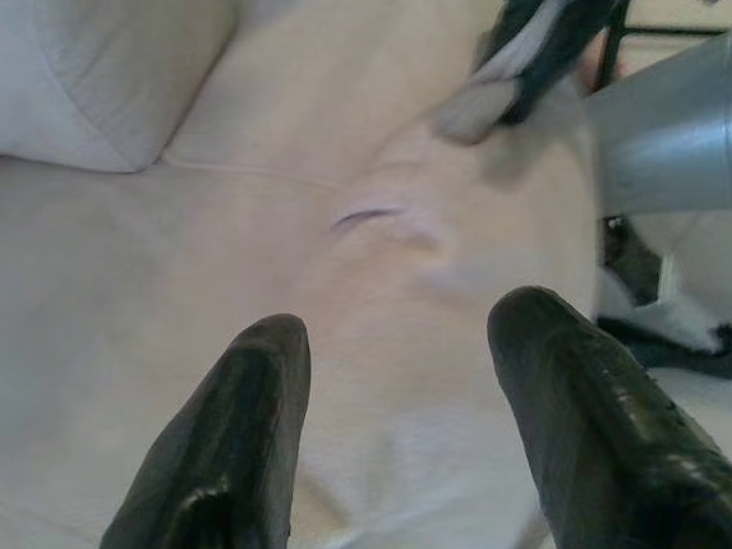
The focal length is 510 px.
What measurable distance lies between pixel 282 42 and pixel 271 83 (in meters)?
0.048

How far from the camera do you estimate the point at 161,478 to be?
0.060 meters

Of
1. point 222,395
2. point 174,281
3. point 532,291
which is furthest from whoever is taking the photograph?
point 174,281

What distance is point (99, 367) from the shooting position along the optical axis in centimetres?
37.5

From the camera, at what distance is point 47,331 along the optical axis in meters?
0.396

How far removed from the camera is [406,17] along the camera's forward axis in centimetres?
43.7

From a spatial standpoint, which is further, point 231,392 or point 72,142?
point 72,142

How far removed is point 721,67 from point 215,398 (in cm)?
29.8

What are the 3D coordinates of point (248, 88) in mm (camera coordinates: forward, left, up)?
(446, 103, 162)

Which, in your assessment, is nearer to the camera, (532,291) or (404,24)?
(532,291)

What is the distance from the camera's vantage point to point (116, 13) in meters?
0.349

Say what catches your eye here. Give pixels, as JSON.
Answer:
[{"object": "pillow fabric", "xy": [388, 254]}]

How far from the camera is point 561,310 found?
0.279 feet

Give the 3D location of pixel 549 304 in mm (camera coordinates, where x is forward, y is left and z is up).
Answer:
(88, -31, -5)

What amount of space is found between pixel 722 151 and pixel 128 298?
0.395 meters

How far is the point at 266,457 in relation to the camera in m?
0.063

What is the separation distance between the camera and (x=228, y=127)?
1.424ft

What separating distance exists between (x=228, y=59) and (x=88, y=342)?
27.5cm
